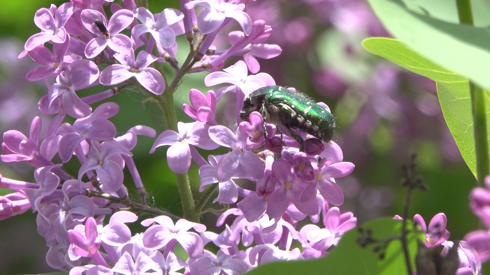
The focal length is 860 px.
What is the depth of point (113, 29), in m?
0.16
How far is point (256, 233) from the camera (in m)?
0.17
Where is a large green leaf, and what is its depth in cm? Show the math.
Position in the image: (353, 255)
Edges: (247, 273), (423, 239)
Apparent size = sqrt((423 - 247)^2 + (273 - 239)^2) = 179 px
Actual size: about 2.9 cm
Depth = focal length * actual size / apparent size = 860 * 2.9 / 179 = 13.9 cm
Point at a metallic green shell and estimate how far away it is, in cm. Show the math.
Position in the image: (290, 112)
Edges: (247, 97), (334, 126)
Apparent size = sqrt((334 - 247)^2 + (126 - 97)^2) = 92 px
Actual size: about 1.8 cm
Depth = focal length * actual size / apparent size = 860 * 1.8 / 92 = 16.8 cm
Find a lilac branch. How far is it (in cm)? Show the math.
Position in the image: (131, 205)
Edges: (87, 192), (180, 219)
Apparent size = sqrt((180 - 87)^2 + (219 - 192)^2) = 97 px
Actual size: about 1.9 cm
Depth = focal length * actual size / apparent size = 860 * 1.9 / 97 = 16.8 cm
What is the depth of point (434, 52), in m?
0.12
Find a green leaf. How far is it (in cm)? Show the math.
Position in the image: (445, 90)
Edges: (380, 37), (475, 174)
Apparent size = sqrt((475 - 380)^2 + (174 - 37)^2) = 167 px
Actual size: about 3.0 cm
Depth = focal length * actual size / apparent size = 860 * 3.0 / 167 = 15.4 cm
